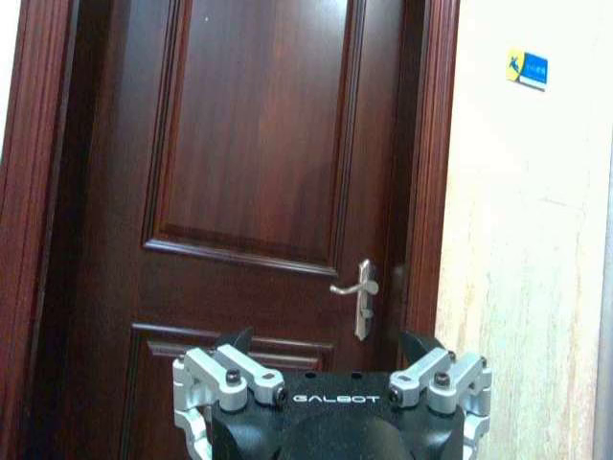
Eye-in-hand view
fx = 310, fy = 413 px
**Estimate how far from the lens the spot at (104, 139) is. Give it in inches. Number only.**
24.9

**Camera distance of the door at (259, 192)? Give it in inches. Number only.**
27.5

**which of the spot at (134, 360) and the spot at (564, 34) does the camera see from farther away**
spot at (564, 34)

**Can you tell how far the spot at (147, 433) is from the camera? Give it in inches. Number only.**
24.8

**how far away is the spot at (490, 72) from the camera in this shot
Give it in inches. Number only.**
29.0

